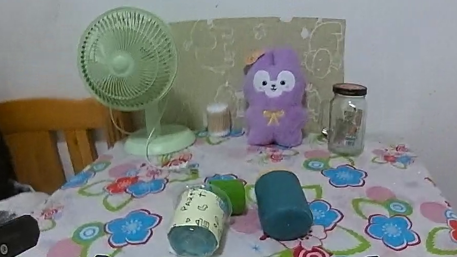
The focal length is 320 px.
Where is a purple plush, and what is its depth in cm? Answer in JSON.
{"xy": [274, 80], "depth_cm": 67.4}
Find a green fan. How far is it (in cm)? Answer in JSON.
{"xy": [128, 54], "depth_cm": 56.1}
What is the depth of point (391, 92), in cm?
70.1
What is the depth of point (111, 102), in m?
0.64
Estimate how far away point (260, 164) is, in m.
0.62
